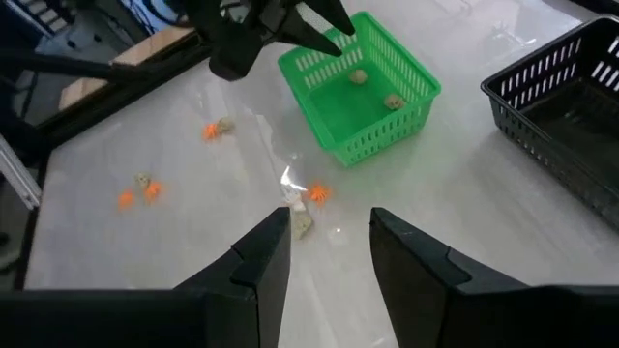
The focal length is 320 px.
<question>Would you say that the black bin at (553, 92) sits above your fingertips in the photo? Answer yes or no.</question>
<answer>Yes.</answer>
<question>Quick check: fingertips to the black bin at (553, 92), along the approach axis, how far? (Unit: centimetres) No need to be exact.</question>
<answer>Around 19 centimetres to go.</answer>
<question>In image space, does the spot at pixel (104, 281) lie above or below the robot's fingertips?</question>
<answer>In the camera image, the spot at pixel (104, 281) is below the robot's fingertips.</answer>
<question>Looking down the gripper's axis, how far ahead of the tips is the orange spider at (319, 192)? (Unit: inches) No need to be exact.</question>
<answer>8 inches ahead.</answer>
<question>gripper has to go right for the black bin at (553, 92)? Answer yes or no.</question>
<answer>Yes.</answer>
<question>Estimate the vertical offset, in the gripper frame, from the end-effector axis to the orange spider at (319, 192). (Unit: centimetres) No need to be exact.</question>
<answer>Go 7 centimetres down.</answer>
